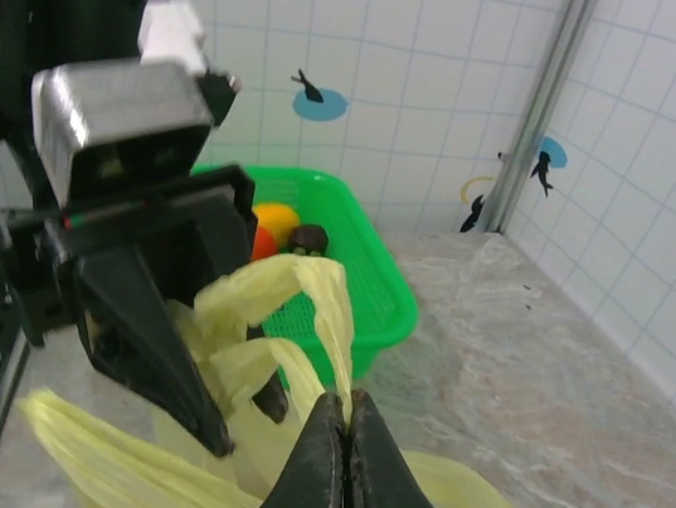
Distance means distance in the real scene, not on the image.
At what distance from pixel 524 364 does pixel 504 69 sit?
464 mm

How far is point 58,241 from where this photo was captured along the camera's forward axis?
168mm

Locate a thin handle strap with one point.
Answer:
(343, 301)

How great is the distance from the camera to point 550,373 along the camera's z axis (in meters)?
0.610

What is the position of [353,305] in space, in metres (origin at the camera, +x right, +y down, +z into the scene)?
(0.019, 0.064, 0.621)

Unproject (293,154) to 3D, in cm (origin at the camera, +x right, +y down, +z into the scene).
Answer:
(-6.9, -15.7, 77.0)

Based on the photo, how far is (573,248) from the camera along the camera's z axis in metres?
0.781

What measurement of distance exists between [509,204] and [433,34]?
13.82 inches

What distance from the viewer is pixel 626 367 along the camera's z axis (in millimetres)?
645

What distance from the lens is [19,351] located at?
496mm

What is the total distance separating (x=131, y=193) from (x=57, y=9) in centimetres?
8.2

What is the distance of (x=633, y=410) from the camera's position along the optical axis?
1.913ft

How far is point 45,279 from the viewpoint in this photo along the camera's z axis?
0.183 metres

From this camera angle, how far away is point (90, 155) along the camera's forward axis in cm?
13.9

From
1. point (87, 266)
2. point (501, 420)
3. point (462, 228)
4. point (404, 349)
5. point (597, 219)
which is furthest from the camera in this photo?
point (462, 228)

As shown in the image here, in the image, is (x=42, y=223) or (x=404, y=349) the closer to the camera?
(x=42, y=223)

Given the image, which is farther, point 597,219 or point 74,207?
point 597,219

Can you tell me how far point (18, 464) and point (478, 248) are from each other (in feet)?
2.268
